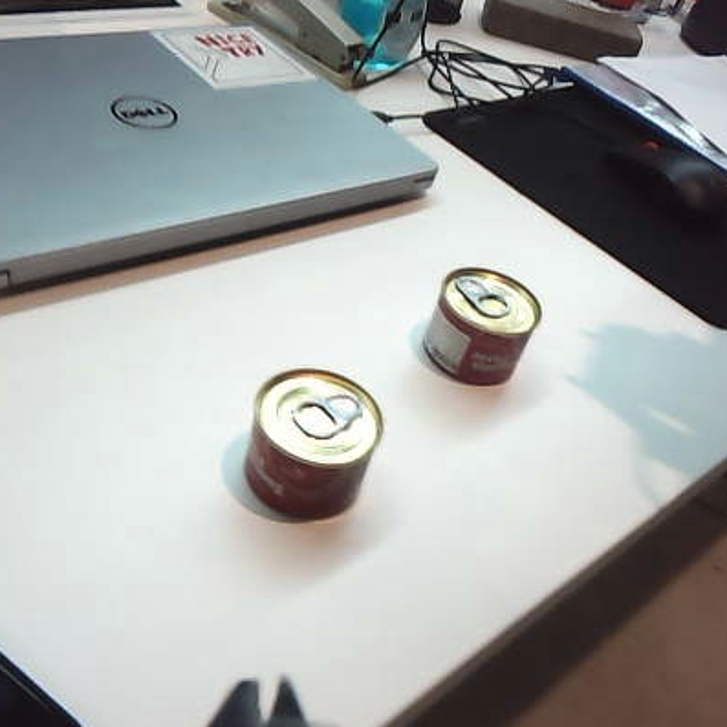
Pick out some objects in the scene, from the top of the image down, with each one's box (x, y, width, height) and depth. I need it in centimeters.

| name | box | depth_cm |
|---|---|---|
| small tin can | [423, 267, 119, 118] | 41.3 |
| small tin can | [245, 368, 138, 150] | 33.3 |

